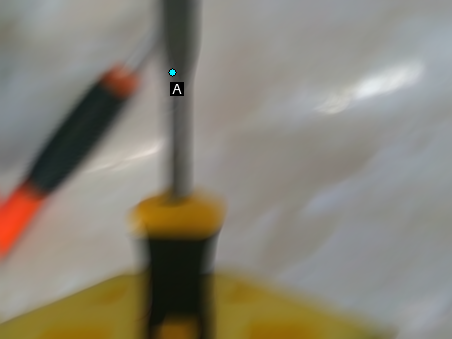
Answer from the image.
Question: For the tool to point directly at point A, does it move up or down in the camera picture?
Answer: Up.

